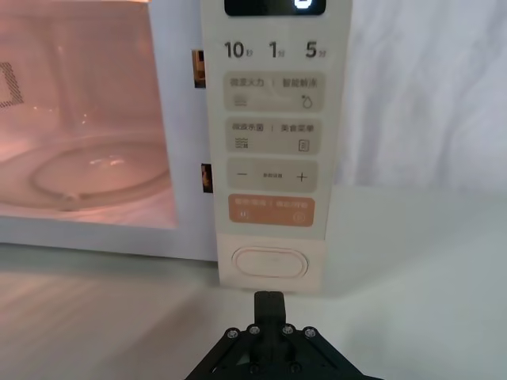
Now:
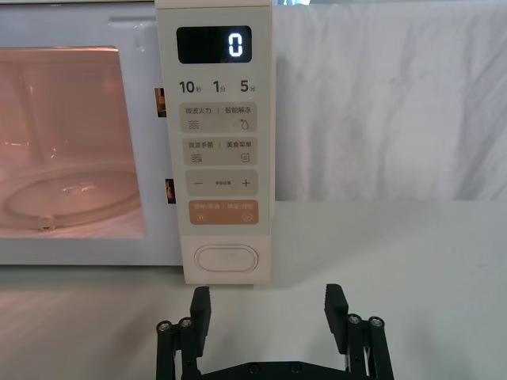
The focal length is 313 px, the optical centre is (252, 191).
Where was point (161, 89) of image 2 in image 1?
[200, 51]
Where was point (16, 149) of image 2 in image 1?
[45, 115]
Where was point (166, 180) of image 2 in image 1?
[202, 165]
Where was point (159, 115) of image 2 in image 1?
[196, 84]
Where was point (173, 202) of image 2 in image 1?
[210, 191]
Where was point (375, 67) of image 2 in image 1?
[455, 28]
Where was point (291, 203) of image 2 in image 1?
[339, 188]
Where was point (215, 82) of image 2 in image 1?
[272, 44]
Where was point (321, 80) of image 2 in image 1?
[384, 43]
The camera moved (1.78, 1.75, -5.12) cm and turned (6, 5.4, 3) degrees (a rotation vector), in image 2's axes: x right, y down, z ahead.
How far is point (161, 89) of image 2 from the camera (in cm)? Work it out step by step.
In image 1: (200, 51)
Lens distortion: small
Corrected for the turn = (200, 51) rotated by (-6, -5.4, -3) degrees = (165, 90)
Parallax in x = 165 − 161 = 4 px, too small to triangulate
Depth by eye ≈ 23.1 cm
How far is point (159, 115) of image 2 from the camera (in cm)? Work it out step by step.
In image 1: (196, 84)
Lens distortion: small
Corrected for the turn = (196, 84) rotated by (-6, -5.4, -3) degrees = (162, 121)
Parallax in y = 121 − 115 = 6 px, too small to triangulate
Depth by eye ≈ 23.9 cm
